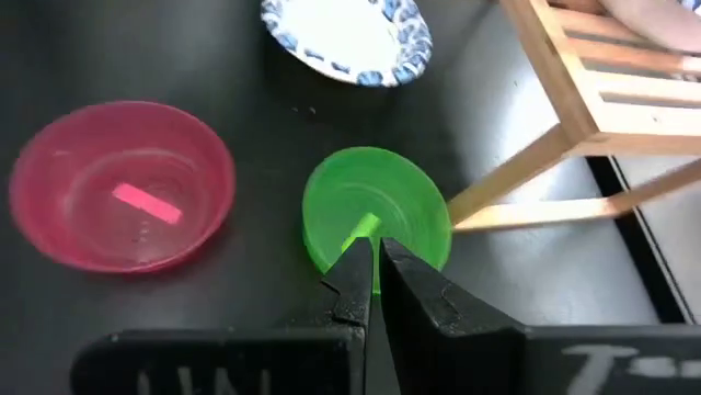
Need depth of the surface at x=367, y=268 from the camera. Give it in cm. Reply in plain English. Roughly 8.3 cm.
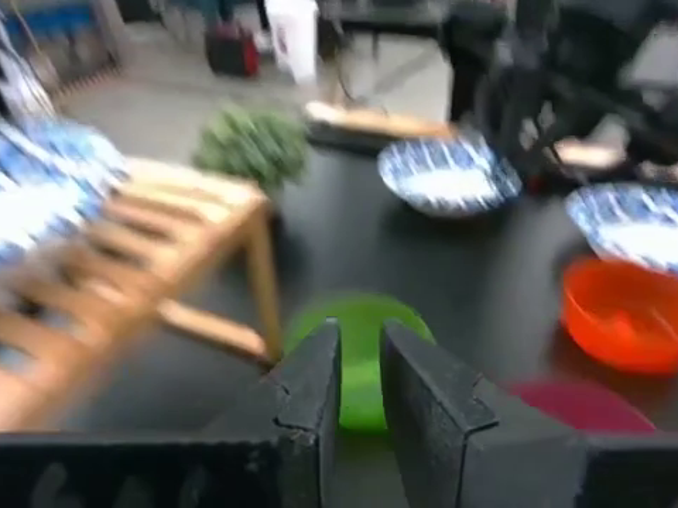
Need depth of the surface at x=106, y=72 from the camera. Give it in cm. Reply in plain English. Roughly 436.9 cm.
